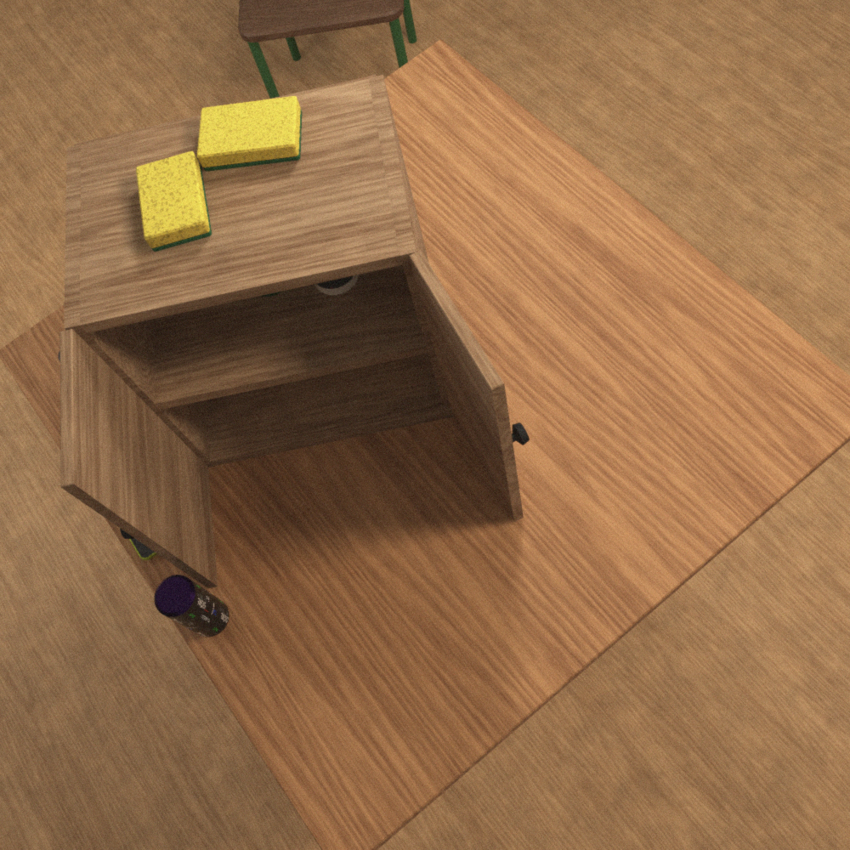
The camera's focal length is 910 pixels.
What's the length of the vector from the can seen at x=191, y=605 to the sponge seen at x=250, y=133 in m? 0.57
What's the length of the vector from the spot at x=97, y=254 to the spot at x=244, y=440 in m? 0.40
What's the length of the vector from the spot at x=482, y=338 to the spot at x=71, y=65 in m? 2.41
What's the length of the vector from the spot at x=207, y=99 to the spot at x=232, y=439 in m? 1.97
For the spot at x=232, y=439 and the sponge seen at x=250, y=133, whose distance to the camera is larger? spot at x=232, y=439
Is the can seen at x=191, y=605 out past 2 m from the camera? no
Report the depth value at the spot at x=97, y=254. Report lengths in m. 1.01
